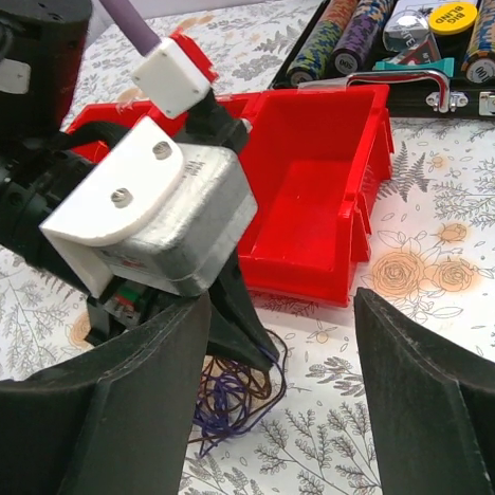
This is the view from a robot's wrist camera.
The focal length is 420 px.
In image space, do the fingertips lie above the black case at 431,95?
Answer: No.
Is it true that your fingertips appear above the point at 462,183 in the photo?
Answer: No.
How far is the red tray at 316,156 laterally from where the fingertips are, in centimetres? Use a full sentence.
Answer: In the left-right direction, the red tray at 316,156 is displaced from the claw by 3.2 cm right.
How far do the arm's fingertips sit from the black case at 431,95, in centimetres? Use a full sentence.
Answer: The Euclidean distance from the gripper fingertips to the black case is 31.2 cm.
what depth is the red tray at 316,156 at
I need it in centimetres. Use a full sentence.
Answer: The red tray at 316,156 sits 42.0 cm from the camera.
